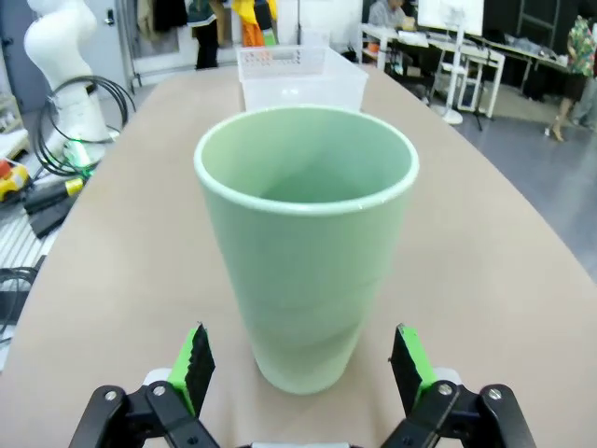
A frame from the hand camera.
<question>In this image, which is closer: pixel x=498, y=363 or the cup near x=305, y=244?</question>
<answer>the cup near x=305, y=244</answer>
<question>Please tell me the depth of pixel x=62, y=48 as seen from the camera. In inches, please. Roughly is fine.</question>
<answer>20 in</answer>
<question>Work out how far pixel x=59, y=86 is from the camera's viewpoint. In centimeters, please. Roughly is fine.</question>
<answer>56 cm</answer>
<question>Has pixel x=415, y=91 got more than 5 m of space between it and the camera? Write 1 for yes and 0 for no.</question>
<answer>0</answer>
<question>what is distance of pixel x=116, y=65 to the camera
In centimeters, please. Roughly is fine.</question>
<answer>315 cm</answer>
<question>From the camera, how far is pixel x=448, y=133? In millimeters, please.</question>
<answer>523 mm</answer>
